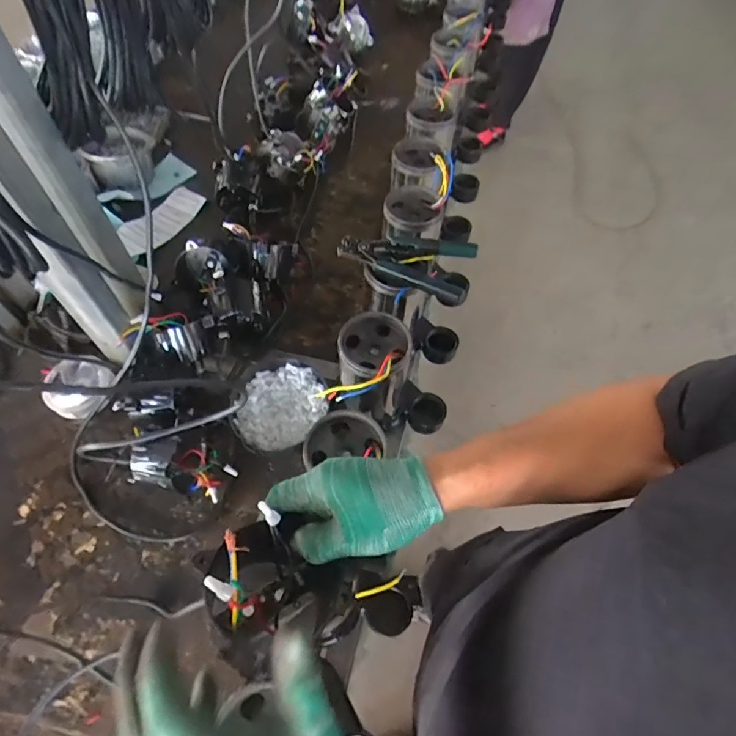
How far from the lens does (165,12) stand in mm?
582

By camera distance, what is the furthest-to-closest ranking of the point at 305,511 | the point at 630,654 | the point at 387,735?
1. the point at 387,735
2. the point at 305,511
3. the point at 630,654

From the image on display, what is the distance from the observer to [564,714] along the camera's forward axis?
0.26 meters

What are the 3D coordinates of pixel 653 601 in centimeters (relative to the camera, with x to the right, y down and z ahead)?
(14.3, 11.7, 23.3)

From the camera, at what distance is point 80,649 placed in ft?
1.82

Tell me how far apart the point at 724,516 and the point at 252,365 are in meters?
0.64

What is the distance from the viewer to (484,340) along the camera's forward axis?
166.4cm

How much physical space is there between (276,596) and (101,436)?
477 mm

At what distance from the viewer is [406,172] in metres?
0.76

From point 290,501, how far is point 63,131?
45.3 cm

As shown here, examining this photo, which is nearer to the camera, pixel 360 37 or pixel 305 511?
pixel 305 511

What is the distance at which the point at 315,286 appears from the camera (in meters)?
0.84

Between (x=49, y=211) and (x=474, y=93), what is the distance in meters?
0.99

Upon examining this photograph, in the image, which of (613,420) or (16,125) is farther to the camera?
(16,125)

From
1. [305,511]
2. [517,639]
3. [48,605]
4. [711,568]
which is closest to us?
[711,568]

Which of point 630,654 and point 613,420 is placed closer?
point 630,654

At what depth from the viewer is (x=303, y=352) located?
2.520 ft

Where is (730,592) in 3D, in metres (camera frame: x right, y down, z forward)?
(0.158, 0.098, 0.203)

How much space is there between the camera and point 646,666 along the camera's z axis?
0.742 feet

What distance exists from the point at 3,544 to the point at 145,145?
75.8 cm

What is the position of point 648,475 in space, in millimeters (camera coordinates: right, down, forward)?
(235, 90, 390)

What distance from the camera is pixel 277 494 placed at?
0.37 meters

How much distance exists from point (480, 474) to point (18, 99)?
54.0 cm
